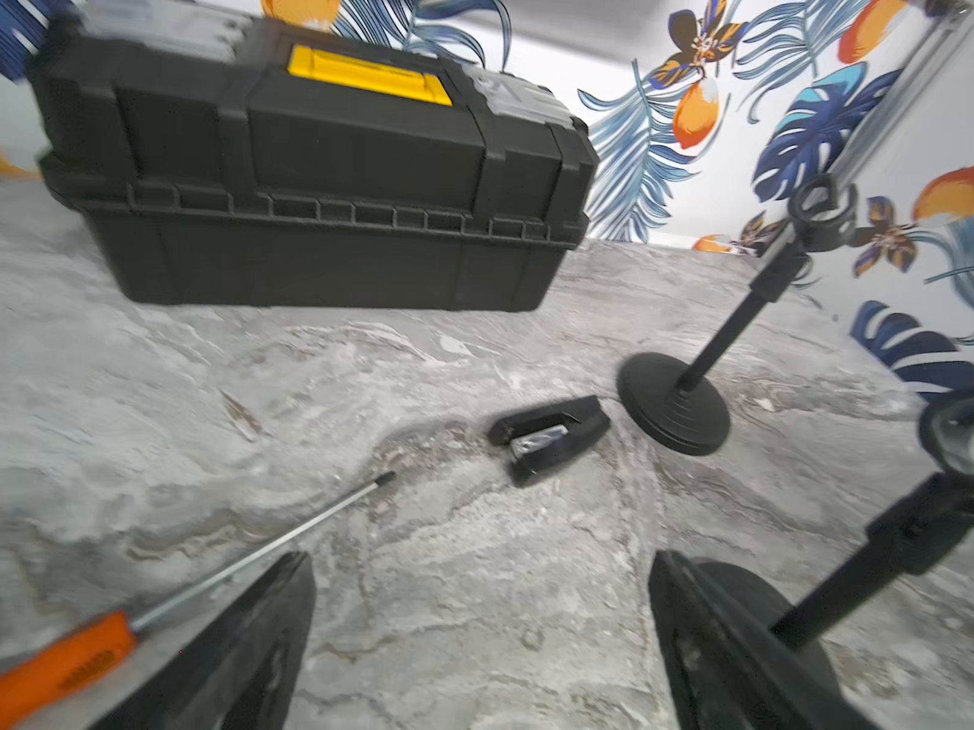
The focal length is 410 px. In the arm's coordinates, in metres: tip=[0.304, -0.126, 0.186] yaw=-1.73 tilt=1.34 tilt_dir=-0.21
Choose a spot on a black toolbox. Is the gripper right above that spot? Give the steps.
Black toolbox: pixel (277, 163)
Spot straight below the gripper: (410, 725)
Offset right in the image: about -0.136 m
Offset up in the image: about 0.239 m
Image right, in the arm's axes = (cos(yaw), sin(yaw)) = (cos(-1.73), sin(-1.73)) = (-0.159, -0.987)
Image up, in the arm's axes = (-sin(yaw), cos(yaw)) = (0.987, -0.159)
Move = offset right * image right + offset up * image up = -0.136 * (-0.159, -0.987) + 0.239 * (0.987, -0.159) = (0.258, 0.096) m
New position = tip + move = (0.304, -0.126) + (0.258, 0.096) = (0.562, -0.030) m
Distance to move = sqrt(0.258^2 + 0.096^2) = 0.275 m
Lined up (within 0.02 m)? 0.275 >= 0.02, so no
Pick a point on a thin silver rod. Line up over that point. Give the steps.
Thin silver rod: pixel (382, 480)
Spot straight below the gripper: (410, 725)
Offset right in the image: about -0.037 m
Offset up in the image: about 0.121 m
Image right, in the arm's axes = (cos(yaw), sin(yaw)) = (cos(-1.73), sin(-1.73)) = (-0.159, -0.987)
Image up, in the arm's axes = (-sin(yaw), cos(yaw)) = (0.987, -0.159)
Move = offset right * image right + offset up * image up = -0.037 * (-0.159, -0.987) + 0.121 * (0.987, -0.159) = (0.125, 0.017) m
New position = tip + move = (0.304, -0.126) + (0.125, 0.017) = (0.429, -0.109) m
Distance to move = sqrt(0.125^2 + 0.017^2) = 0.126 m
Lined up before the move (within 0.02 m)? 0.126 >= 0.02, so no
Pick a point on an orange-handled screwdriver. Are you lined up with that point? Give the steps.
Orange-handled screwdriver: pixel (106, 637)
Spot straight below the gripper: (410, 725)
Offset right in the image: about -0.144 m
Offset up in the image: about 0.022 m
Image right, in the arm's axes = (cos(yaw), sin(yaw)) = (cos(-1.73), sin(-1.73)) = (-0.159, -0.987)
Image up, in the arm's axes = (-sin(yaw), cos(yaw)) = (0.987, -0.159)
Move = offset right * image right + offset up * image up = -0.144 * (-0.159, -0.987) + 0.022 * (0.987, -0.159) = (0.045, 0.139) m
New position = tip + move = (0.304, -0.126) + (0.045, 0.139) = (0.349, 0.013) m
Distance to move = sqrt(0.045^2 + 0.139^2) = 0.146 m
Lined up (within 0.02 m)? 0.146 >= 0.02, so no
